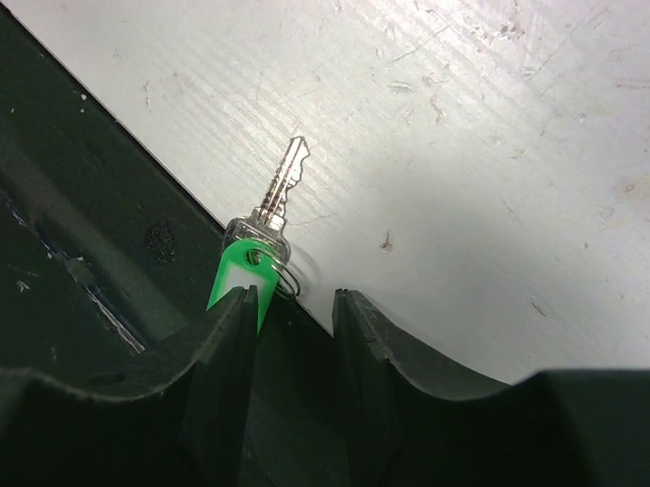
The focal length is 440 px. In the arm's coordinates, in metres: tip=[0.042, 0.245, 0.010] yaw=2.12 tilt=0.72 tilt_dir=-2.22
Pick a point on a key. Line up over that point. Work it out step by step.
Key: at (263, 225)
Going straight down, the gripper lands at: (300, 290)
Offset right in the image: about -0.013 m
Offset up in the image: about 0.022 m
Image right, in the arm's axes = (cos(yaw), sin(yaw)) = (cos(2.12), sin(2.12)) = (-0.522, 0.853)
Image up, in the arm's axes = (-sin(yaw), cos(yaw)) = (-0.853, -0.522)
Move = offset right * image right + offset up * image up = -0.013 * (-0.522, 0.853) + 0.022 * (-0.853, -0.522) = (-0.012, -0.023) m
Target = tip + move = (0.042, 0.245) + (-0.012, -0.023) = (0.030, 0.222) m
Distance to move = sqrt((-0.012)^2 + (-0.023)^2) = 0.026 m
Lined up before moving (within 0.02 m)? 0.026 >= 0.02, so no
